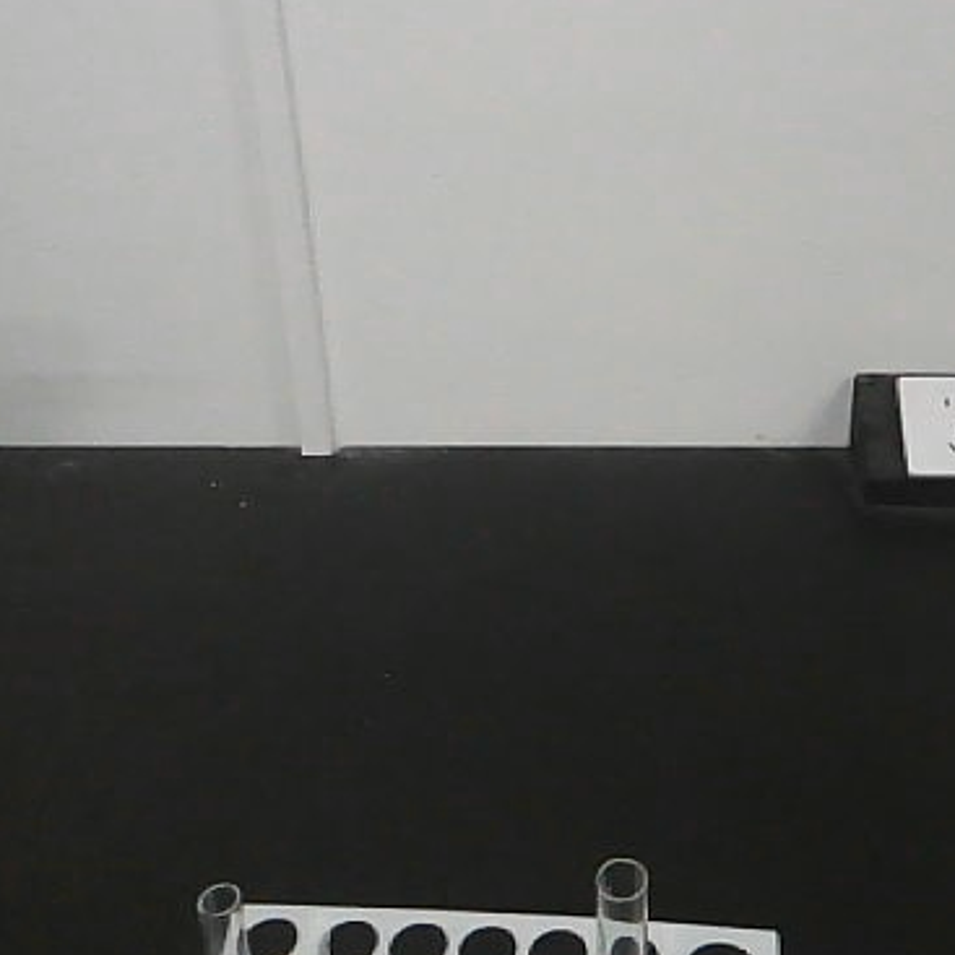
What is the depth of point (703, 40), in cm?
91.4
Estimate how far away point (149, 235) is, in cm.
98.5
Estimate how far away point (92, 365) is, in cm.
104.0
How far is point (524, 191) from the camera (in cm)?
96.4
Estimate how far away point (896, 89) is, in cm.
92.5
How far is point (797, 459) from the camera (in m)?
1.04
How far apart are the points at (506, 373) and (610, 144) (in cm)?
20.8
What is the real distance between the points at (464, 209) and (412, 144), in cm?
6.1
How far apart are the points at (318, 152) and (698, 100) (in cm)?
28.4
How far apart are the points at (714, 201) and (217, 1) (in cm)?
38.6
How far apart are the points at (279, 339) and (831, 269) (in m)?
0.44
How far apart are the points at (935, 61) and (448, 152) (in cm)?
36.1
